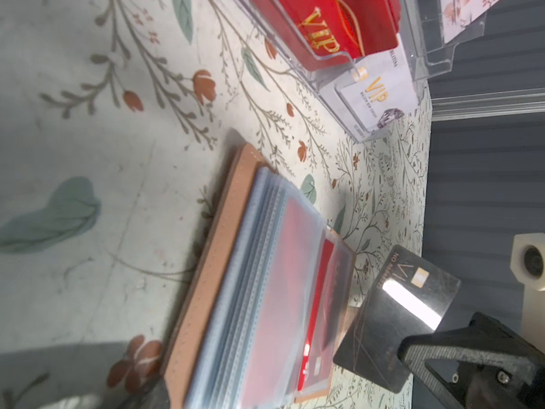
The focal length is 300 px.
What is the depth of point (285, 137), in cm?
16.8
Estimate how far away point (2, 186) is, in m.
0.07
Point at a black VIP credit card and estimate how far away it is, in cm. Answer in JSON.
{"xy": [413, 290], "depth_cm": 20.0}
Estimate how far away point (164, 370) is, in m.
0.10
